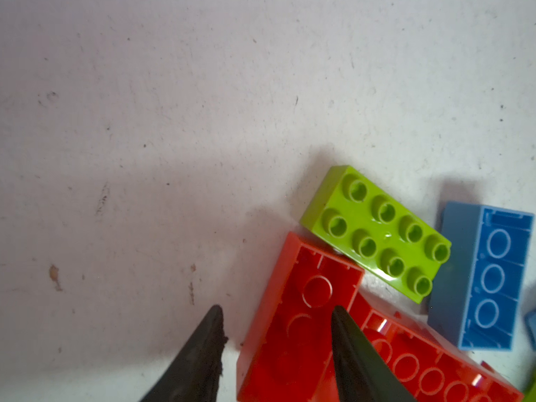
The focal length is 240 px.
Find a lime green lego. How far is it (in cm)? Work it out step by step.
Location: (353, 215)
Endpoints: (358, 263), (398, 203)
Size in the image = sqrt((398 - 358)^2 + (263 - 203)^2) = 72 px
True size ≈ 3.0 cm
Depth = focal length * true size / size in the image = 240 * 3.0 / 72 = 10.0 cm
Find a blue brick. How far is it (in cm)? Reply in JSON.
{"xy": [478, 280], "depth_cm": 11.4}
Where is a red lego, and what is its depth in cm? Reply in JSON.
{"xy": [285, 354], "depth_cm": 9.9}
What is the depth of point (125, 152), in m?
0.10
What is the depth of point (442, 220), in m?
0.13
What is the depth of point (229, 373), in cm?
11.6
